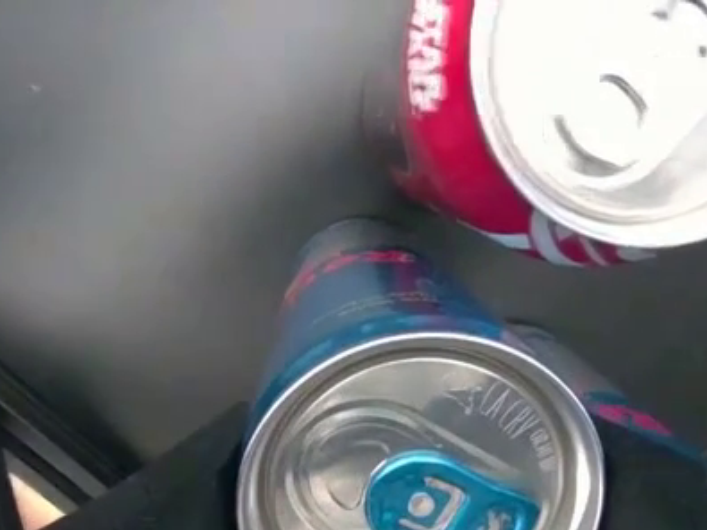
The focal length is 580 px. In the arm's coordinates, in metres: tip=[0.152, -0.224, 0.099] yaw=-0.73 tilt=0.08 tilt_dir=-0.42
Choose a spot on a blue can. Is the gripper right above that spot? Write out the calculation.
Blue can: pixel (423, 502)
Going straight down, the gripper lands at: (400, 430)
Gap right in the image ≈ -0.002 m
Gap up in the image ≈ 0.005 m, after correcting for the viewing angle (in raw pixels, the point is below the landing spot)
Image right, in the arm's axes = (cos(yaw), sin(yaw)) = (cos(-0.73), sin(-0.73)) = (0.745, -0.667)
Image up, in the arm's axes = (-sin(yaw), cos(yaw)) = (0.667, 0.745)
Move = gap right × image right + gap up × image up = -0.002 × (0.745, -0.667) + 0.005 × (0.667, 0.745) = (0.002, 0.005) m
Target = tip + move = (0.152, -0.224) + (0.002, 0.005) = (0.154, -0.219) m
Length of the move = √(0.002² + 0.005²) = 0.005 m
Lined up (within 0.02 m)? 0.005 < 0.02, so yes
